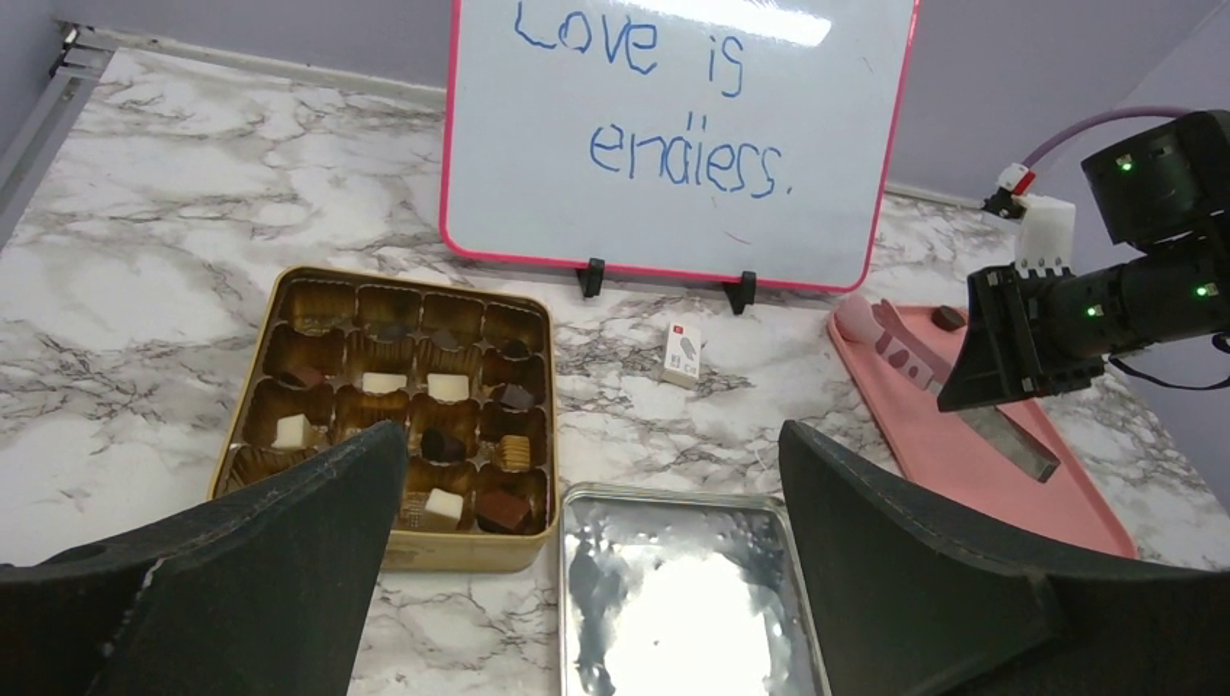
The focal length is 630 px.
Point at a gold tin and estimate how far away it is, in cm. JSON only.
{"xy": [351, 325], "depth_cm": 39.7}
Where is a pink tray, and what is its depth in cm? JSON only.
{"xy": [955, 464], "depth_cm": 57.6}
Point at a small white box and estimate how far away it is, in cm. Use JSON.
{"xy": [680, 363], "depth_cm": 52.2}
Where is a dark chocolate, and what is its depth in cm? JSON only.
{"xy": [441, 445], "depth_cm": 39.1}
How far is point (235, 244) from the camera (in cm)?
46.8
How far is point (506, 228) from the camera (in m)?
0.512
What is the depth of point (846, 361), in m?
0.610
